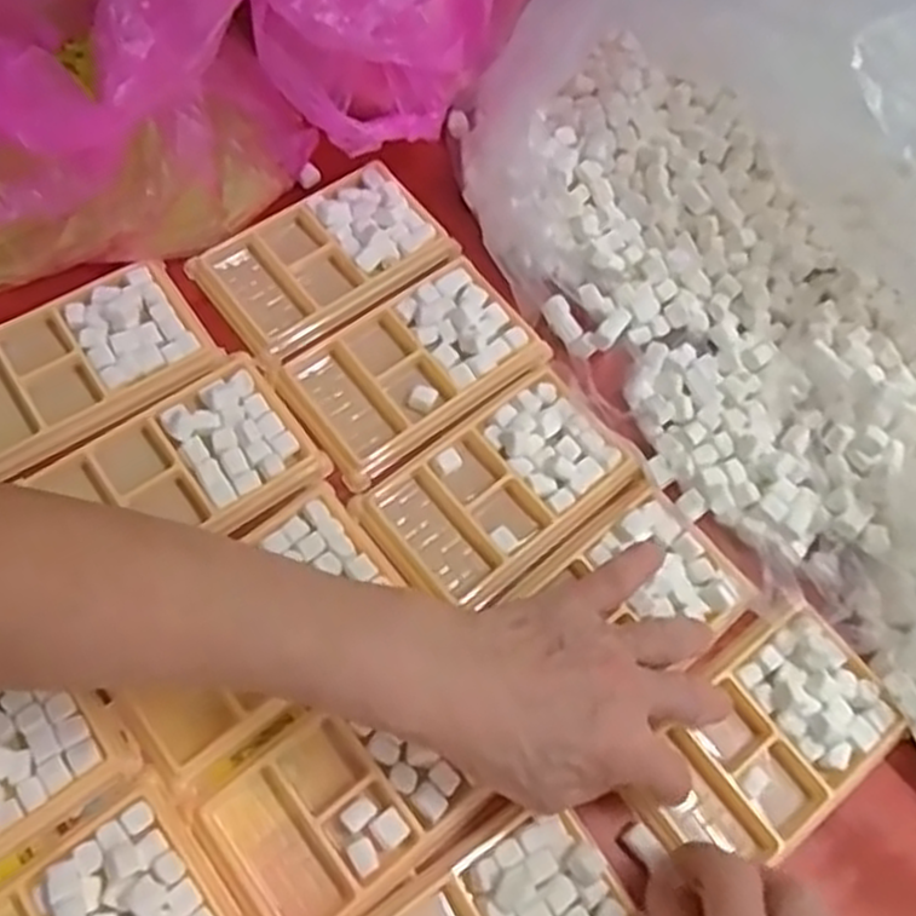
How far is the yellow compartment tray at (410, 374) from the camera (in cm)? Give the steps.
Endpoints: (312, 435), (502, 298)
Real span ≈ 12.7 cm
Apparent span = √((502 − 312)² + (435 − 298)²) = 234 px
Focal length ≈ 930 px
Distance from the camera = focal length × real span / apparent span = 930 × 12.7 / 234 = 50.5 cm
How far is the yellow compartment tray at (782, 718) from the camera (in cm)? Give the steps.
Endpoints: (642, 862), (853, 651)
Real span ≈ 13.5 cm
Apparent span = √((853 − 642)² + (862 − 651)²) = 298 px
Distance from the camera = focal length × real span / apparent span = 930 × 13.5 / 298 = 42.1 cm
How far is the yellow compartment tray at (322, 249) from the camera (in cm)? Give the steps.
Endpoints: (221, 316), (415, 198)
Real span ≈ 13.0 cm
Apparent span = √((415 − 221)² + (316 − 198)²) = 227 px
Distance from the camera = focal length × real span / apparent span = 930 × 13.0 / 227 = 53.3 cm
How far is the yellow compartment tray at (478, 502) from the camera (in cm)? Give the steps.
Endpoints: (401, 574), (592, 414)
Real span ≈ 12.7 cm
Apparent span = √((592 − 401)² + (574 − 414)²) = 249 px
Distance from the camera = focal length × real span / apparent span = 930 × 12.7 / 249 = 47.4 cm
